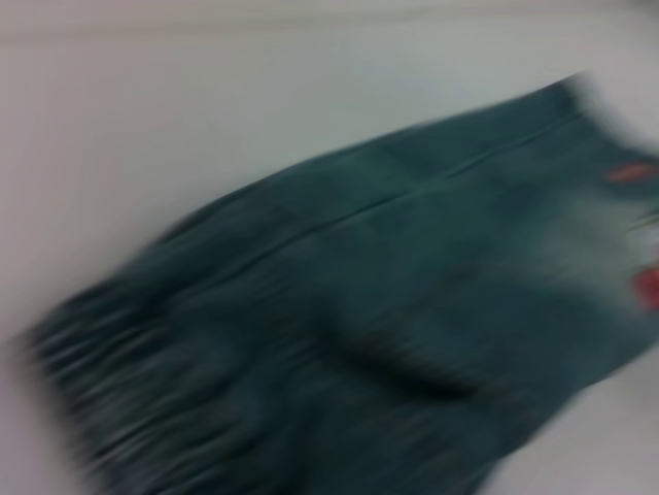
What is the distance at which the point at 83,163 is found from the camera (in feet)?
0.98

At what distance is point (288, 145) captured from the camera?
0.35 m

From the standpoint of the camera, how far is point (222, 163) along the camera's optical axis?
0.33 m

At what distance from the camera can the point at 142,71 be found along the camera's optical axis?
1.151 ft

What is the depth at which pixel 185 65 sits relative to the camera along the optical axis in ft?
1.21

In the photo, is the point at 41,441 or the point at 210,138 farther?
the point at 210,138

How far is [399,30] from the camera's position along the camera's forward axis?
1.563 ft

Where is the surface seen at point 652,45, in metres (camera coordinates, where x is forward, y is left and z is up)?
(0.635, -0.331, 0.206)

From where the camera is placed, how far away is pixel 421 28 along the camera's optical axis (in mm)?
491

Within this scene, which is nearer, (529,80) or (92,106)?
(92,106)

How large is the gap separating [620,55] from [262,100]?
0.40 m

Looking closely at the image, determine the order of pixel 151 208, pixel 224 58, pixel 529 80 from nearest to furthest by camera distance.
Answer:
1. pixel 151 208
2. pixel 224 58
3. pixel 529 80

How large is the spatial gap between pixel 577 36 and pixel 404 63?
22.9 centimetres

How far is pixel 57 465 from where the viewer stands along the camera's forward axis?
0.22 m

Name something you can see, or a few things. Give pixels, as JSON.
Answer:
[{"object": "shorts", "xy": [412, 290]}]

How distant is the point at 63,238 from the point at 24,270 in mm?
22

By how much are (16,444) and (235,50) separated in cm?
26.3

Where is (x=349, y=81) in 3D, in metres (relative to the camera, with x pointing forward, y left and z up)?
(0.414, -0.018, 0.111)
